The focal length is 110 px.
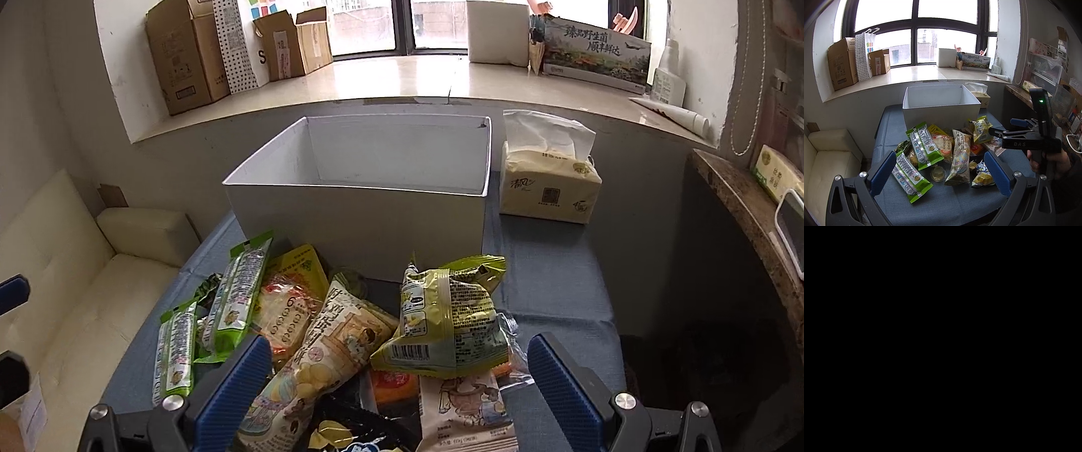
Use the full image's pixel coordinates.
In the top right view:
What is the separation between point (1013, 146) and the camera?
14.7cm

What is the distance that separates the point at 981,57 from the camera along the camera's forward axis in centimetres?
79.7

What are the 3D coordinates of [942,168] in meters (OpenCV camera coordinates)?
(0.004, 0.131, 0.276)

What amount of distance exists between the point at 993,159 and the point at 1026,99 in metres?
0.665

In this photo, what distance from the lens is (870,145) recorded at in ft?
2.362

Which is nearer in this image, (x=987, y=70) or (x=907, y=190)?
(x=907, y=190)

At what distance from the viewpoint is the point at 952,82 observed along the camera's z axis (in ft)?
1.928

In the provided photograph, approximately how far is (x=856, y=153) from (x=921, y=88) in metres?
0.763

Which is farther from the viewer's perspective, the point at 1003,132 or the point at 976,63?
the point at 976,63

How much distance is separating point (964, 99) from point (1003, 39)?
736mm

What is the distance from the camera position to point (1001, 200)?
8.12 inches

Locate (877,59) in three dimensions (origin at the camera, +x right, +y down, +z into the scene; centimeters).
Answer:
(-50.4, -47.6, 62.5)

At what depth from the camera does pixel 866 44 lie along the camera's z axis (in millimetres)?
511

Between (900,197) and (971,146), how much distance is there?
0.919ft

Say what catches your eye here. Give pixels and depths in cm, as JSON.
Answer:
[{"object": "pale tall pouch", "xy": [960, 159], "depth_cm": 26.8}]

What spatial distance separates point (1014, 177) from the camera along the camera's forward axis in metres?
0.062

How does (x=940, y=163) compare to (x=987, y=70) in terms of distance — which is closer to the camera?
(x=940, y=163)

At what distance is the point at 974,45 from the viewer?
0.954m
